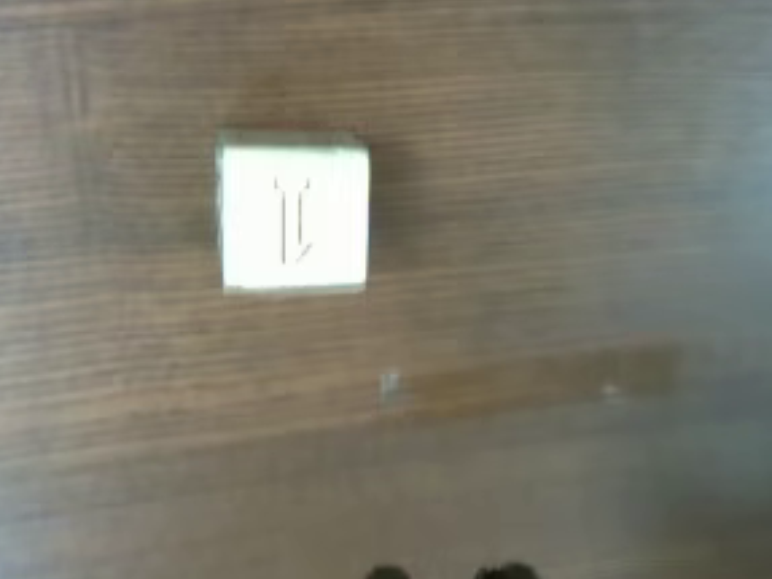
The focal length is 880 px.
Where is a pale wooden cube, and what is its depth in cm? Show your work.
Pixel: (291, 176)
Edge pixels: (293, 133), (293, 289)
Apparent size = 289 - 133 = 156 px
Physical size: about 3.3 cm
Distance from the camera = focal length * physical size / apparent size = 880 * 3.3 / 156 = 18.6 cm
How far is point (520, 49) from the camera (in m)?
0.215
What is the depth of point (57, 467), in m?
0.213
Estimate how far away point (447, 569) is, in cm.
25.4
